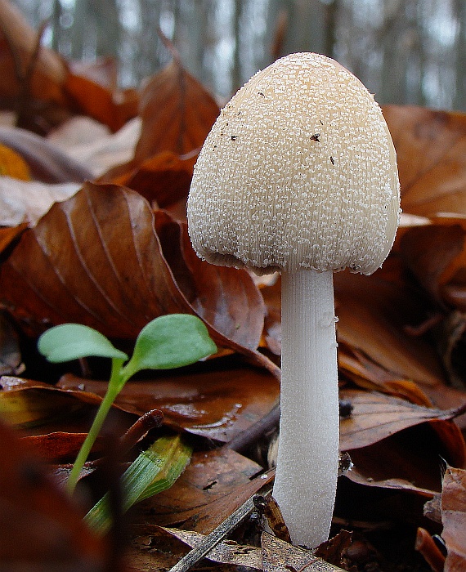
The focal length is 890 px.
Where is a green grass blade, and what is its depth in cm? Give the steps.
Location: (145, 478)
Edge pixels: (90, 525), (185, 443)
Span in the image = √((185 - 90)² + (525 - 443)²) = 125 px
Actual span ≈ 1.9 cm
Depth = focal length × actual span / span in the image = 890 × 1.9 / 125 = 13.5 cm
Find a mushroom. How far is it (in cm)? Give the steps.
Location: (302, 229)
Edge pixels: (297, 53), (310, 543)
Span in the image = √((310 - 297)² + (543 - 53)²) = 490 px
Actual span ≈ 7.1 cm
Depth = focal length × actual span / span in the image = 890 × 7.1 / 490 = 12.9 cm
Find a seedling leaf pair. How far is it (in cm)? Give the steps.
Location: (147, 355)
Edge pixels: (51, 361), (203, 323)
Span in the image = √((203 - 51)² + (361 - 323)²) = 157 px
Actual span ≈ 2.1 cm
Depth = focal length × actual span / span in the image = 890 × 2.1 / 157 = 11.9 cm
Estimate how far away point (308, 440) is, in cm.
14.0
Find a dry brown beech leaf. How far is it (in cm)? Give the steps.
Location: (195, 398)
Edge pixels: (58, 386), (275, 401)
Span in the image = √((275 - 58)² + (401 - 386)²) = 218 px
Actual span ≈ 3.9 cm
Depth = focal length × actual span / span in the image = 890 × 3.9 / 218 = 15.9 cm
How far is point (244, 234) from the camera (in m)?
0.127
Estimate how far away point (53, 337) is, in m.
0.117
